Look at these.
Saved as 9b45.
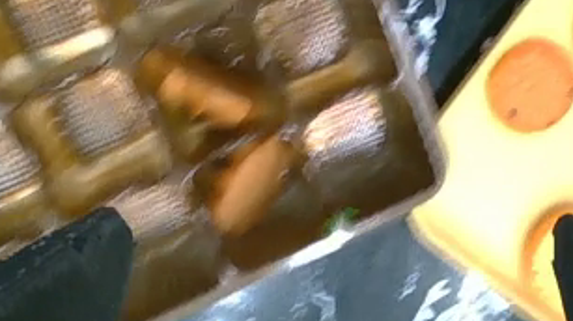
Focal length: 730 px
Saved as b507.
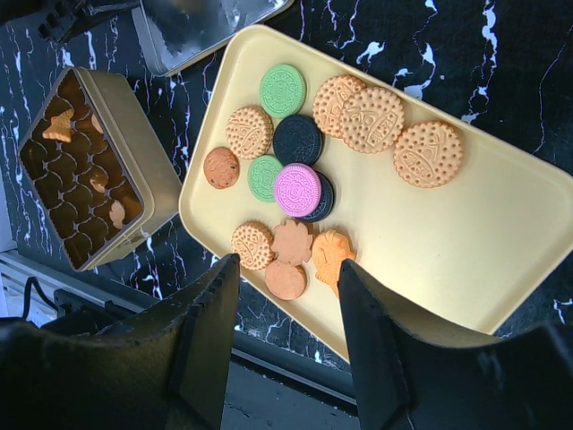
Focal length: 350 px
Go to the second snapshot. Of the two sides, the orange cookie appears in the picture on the right.
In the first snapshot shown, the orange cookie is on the right.
